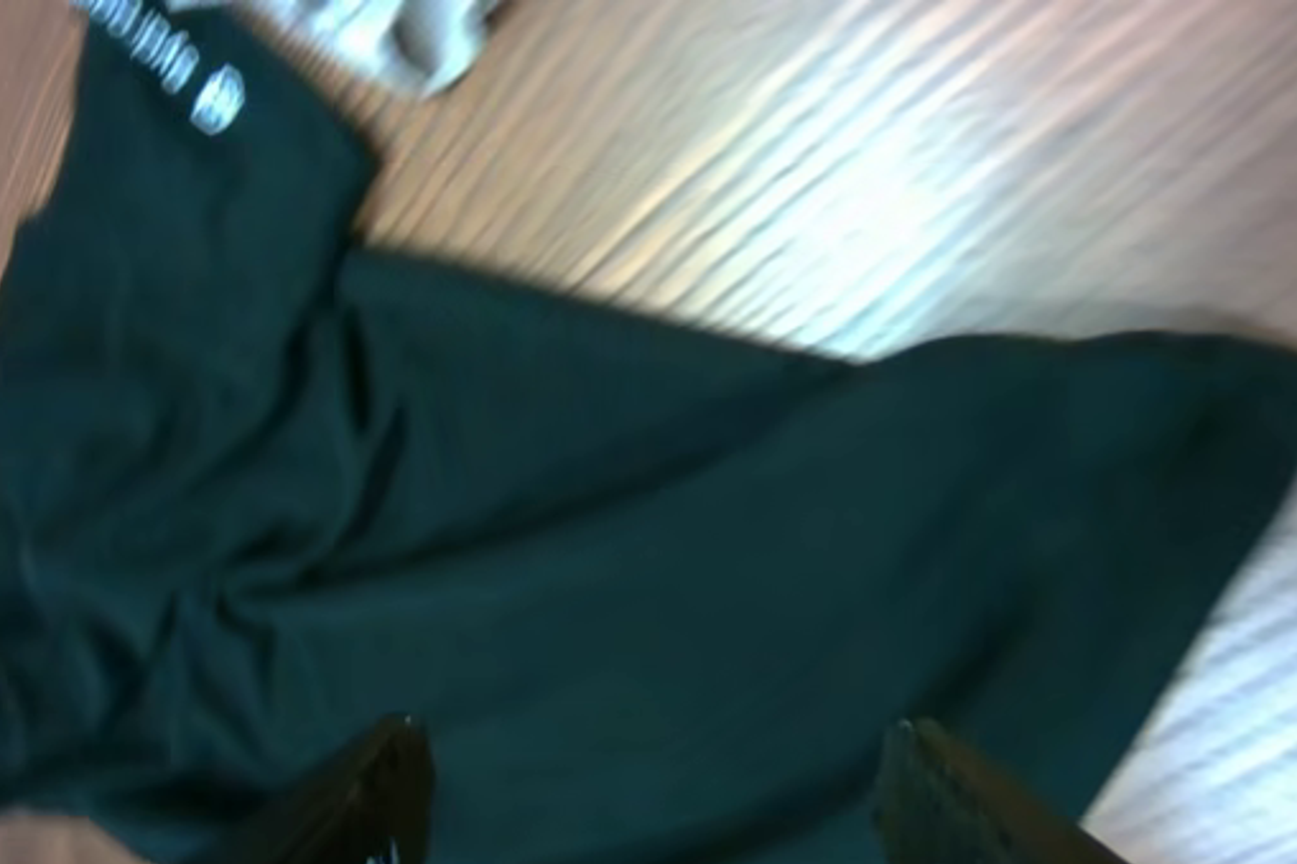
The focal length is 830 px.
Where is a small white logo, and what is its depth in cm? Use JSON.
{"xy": [220, 100], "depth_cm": 32.5}
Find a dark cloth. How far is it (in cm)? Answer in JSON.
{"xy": [373, 485], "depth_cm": 34.0}
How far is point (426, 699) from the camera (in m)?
0.35
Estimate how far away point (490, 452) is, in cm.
31.3
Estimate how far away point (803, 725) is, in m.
0.29
